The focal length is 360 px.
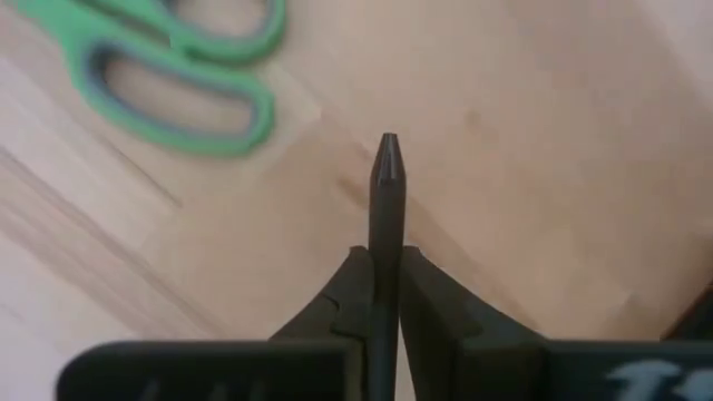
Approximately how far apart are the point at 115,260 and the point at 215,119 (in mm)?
68

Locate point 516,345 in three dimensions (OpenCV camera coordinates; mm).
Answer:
(21, 19, 46)

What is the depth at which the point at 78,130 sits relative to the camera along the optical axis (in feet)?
0.439

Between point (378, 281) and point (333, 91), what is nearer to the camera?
point (378, 281)

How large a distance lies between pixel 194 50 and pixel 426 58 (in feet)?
0.294

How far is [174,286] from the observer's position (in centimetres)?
14.6

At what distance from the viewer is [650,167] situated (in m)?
0.172

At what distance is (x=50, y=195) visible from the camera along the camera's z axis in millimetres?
135

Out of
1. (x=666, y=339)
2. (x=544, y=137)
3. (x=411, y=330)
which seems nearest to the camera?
(x=411, y=330)

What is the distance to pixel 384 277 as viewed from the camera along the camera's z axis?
94 millimetres

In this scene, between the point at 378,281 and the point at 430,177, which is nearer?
the point at 378,281

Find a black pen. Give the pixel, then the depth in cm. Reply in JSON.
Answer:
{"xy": [386, 191], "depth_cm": 9.0}

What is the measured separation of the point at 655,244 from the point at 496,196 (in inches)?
3.58

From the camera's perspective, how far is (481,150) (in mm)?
158

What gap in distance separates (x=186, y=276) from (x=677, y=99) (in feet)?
0.779

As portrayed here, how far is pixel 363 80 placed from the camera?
14.7 centimetres

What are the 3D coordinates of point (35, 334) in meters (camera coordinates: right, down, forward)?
(-0.126, 0.054, 0.141)

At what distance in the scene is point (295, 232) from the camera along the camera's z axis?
15.0 cm
